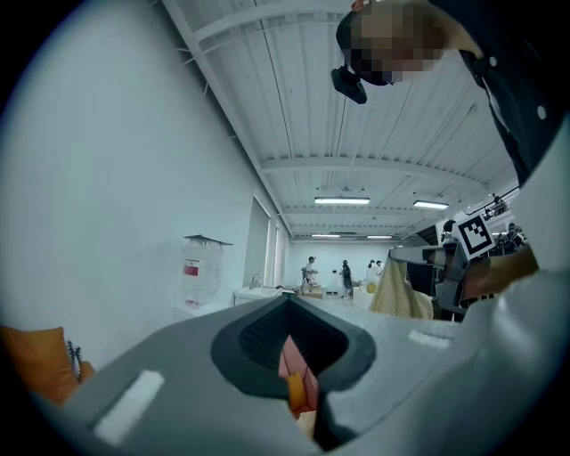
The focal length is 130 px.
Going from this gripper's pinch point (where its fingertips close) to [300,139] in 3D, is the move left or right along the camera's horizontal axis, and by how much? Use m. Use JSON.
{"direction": "right", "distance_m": 0.207}

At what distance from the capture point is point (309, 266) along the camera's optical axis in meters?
4.36

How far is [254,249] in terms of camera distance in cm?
253.5

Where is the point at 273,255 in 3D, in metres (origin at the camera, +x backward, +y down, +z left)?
(-3.709, 0.741, 0.321)

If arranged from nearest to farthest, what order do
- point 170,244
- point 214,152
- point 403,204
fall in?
point 170,244 → point 214,152 → point 403,204

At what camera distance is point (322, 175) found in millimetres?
2419

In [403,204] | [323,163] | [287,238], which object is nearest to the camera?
[323,163]

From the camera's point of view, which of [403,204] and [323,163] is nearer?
[323,163]

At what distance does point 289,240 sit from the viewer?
5051mm

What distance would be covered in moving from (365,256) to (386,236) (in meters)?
1.12

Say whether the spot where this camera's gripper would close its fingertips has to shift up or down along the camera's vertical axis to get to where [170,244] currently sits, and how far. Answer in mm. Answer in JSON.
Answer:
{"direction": "down", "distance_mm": 59}

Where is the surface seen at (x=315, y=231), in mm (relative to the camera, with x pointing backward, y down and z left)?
(-4589, 81, -1054)

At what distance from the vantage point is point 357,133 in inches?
56.99

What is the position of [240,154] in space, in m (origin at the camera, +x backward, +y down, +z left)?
(-1.745, -1.075, 0.654)

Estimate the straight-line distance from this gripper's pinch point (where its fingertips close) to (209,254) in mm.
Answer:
877

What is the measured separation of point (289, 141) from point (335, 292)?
197.08 inches

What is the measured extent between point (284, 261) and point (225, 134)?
3.87m

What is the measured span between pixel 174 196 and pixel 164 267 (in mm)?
519

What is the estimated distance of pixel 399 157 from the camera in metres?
1.63

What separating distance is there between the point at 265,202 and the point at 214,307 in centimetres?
249.5

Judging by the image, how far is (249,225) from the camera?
2286mm

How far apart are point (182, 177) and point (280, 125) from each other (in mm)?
1349

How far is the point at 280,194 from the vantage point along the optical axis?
319.5 cm

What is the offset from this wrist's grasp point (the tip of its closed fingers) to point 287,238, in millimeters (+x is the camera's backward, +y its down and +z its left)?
(-4781, 294, -61)

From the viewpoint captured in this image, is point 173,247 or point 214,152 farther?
point 214,152

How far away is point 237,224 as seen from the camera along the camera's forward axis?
1.72 m

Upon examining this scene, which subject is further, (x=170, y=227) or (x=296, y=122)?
(x=296, y=122)
